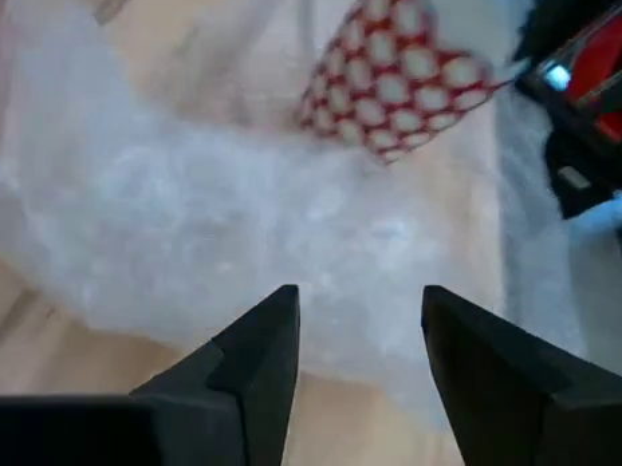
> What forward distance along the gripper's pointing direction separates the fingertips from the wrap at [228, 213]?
3.0 in.
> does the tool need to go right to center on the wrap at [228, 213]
No.
